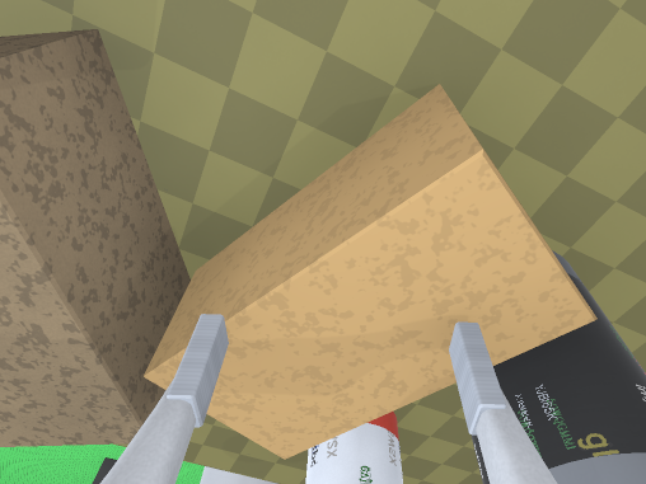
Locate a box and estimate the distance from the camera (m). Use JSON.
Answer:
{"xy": [373, 286], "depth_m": 0.110}

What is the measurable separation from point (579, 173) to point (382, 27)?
8.9 cm

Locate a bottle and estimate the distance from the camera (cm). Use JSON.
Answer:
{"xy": [613, 442], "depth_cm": 9.8}

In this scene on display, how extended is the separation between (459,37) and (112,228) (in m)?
0.12

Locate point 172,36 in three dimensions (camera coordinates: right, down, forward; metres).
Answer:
(-0.046, -0.063, 0.130)

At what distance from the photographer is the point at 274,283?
116 millimetres

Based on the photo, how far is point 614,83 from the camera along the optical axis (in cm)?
12.8

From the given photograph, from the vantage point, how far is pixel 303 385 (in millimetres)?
136

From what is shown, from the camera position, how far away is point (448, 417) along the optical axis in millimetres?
237

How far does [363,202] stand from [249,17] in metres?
0.07

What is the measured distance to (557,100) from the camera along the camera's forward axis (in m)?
0.13

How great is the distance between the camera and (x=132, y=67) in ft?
0.45

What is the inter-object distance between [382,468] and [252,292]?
0.13 metres

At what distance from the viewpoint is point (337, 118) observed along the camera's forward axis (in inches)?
5.56

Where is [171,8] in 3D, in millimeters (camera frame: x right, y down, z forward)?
(-45, -69, 126)

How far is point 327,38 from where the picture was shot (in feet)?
0.42
